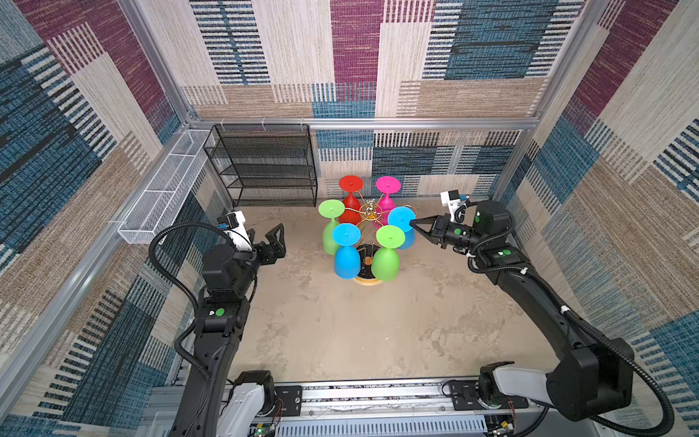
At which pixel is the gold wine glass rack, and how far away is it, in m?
(366, 252), 0.943 m
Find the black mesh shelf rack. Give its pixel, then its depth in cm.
(267, 165), 112.4 cm
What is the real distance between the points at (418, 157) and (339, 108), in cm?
37.1
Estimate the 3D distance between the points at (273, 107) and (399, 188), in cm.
50.2
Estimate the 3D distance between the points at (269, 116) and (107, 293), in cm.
68.3
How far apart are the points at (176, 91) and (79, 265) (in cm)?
57.4
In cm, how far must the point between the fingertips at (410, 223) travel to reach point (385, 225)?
6.8
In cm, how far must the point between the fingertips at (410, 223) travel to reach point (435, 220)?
6.9
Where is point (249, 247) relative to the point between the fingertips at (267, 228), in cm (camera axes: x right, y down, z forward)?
-1.1, 4.3, -9.2
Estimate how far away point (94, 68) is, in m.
0.614
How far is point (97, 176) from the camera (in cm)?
61.8
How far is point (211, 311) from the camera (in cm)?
50.6
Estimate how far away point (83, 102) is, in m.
0.585
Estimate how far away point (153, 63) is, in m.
0.786
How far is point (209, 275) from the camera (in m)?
0.487
